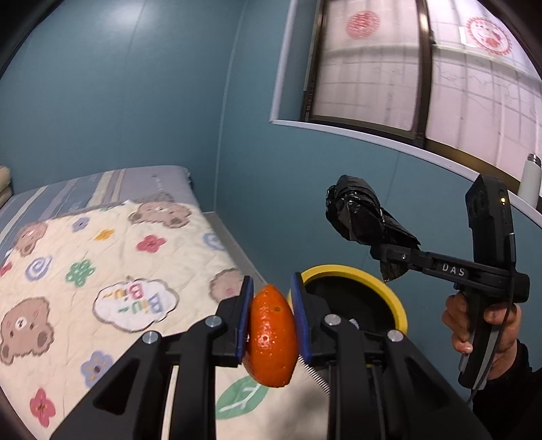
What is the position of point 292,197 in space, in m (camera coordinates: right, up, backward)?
(0.094, 0.138, -0.875)

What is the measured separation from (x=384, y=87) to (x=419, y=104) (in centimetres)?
16.9

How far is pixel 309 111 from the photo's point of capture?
928 millimetres

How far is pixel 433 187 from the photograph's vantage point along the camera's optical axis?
0.378 meters

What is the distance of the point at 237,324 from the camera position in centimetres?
7.8

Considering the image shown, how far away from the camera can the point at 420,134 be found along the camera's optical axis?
0.504 m

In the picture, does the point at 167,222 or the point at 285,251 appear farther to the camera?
the point at 285,251

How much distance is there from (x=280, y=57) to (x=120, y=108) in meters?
1.206

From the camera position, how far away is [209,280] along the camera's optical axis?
0.435 meters

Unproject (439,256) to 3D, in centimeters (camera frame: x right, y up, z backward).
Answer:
(14.5, -2.2, -13.4)

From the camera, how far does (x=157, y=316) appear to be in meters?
0.327

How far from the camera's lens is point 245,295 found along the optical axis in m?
0.099

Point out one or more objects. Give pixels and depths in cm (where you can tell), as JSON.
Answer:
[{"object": "orange peel", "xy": [271, 338], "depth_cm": 8.1}, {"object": "yellow-rimmed bin", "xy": [390, 288]}, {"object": "bed", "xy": [102, 271], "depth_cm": 37.9}]

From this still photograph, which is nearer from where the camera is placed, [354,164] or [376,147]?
[376,147]

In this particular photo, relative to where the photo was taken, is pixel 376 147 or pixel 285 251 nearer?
pixel 376 147

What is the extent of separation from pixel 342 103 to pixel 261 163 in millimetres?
523

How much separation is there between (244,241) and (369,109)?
3.507 feet

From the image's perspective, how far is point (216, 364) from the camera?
0.064m
